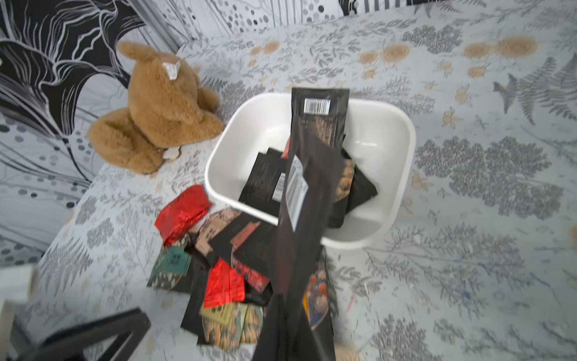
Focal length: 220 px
Question: whats closer to the camera the surface at [172, 33] or the surface at [94, 242]
Answer: the surface at [94, 242]

Question: whats closer to the camera the surface at [84, 65] or the surface at [368, 3]
Answer: the surface at [368, 3]

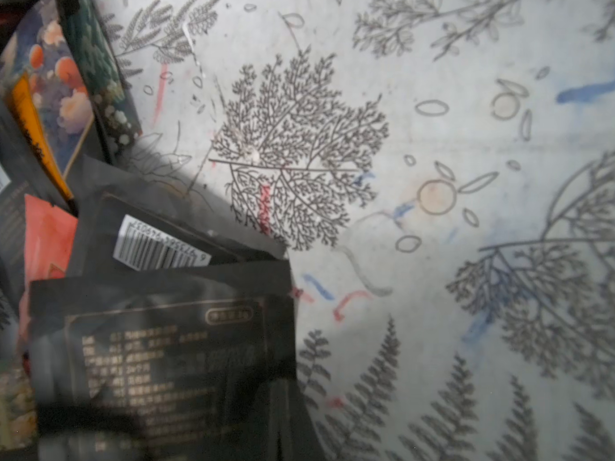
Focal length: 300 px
Question: whats closer to the camera the surface at [116, 205] or the surface at [529, 92]
Answer: the surface at [529, 92]

Question: whats closer to the camera the surface at [8, 149] or the surface at [401, 382]
Answer: the surface at [401, 382]

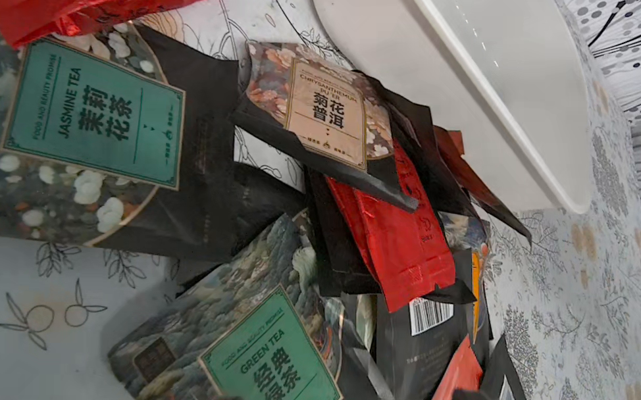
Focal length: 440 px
Question: whats closer to the camera the surface at [13, 381] or the surface at [199, 173]
Answer: the surface at [13, 381]

